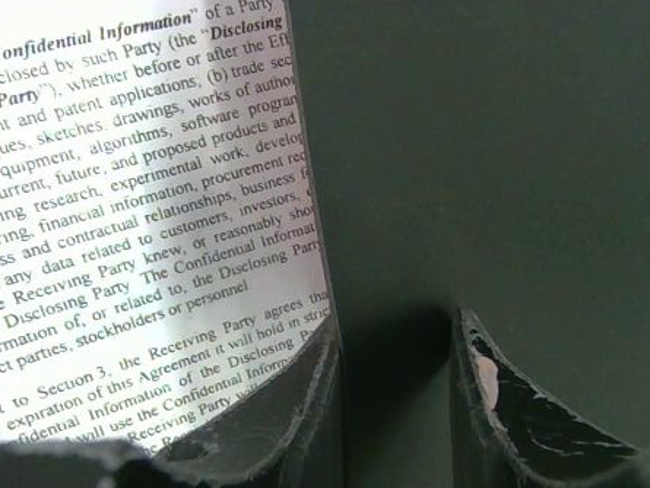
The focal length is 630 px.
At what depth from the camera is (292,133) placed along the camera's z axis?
149 millimetres

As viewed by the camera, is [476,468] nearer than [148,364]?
Yes

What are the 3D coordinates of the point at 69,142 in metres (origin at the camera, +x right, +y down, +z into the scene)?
(-0.052, -0.021, 0.137)

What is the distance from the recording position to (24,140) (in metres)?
0.135

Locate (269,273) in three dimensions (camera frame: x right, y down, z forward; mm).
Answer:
(-13, 7, 152)

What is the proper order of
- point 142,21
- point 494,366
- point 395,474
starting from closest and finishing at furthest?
point 494,366
point 142,21
point 395,474

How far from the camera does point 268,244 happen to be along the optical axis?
15.1 cm

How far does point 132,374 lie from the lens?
0.147 meters

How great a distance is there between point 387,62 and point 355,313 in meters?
0.060

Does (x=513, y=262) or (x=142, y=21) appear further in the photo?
(x=513, y=262)

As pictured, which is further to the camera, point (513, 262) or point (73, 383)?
point (513, 262)

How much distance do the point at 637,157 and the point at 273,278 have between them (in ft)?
0.360

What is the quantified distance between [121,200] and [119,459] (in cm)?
11.2

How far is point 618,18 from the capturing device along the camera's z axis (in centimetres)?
16.5

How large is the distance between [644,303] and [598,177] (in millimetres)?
44

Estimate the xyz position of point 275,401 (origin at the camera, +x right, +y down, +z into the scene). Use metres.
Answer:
(-0.007, 0.023, 0.094)

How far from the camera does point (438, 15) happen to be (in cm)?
14.9

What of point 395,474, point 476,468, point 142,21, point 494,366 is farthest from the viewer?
point 395,474

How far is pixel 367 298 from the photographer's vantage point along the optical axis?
0.500ft

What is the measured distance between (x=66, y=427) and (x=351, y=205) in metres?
0.079

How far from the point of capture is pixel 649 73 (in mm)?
170

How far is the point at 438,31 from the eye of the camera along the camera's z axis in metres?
0.150

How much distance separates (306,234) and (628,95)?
10.0cm
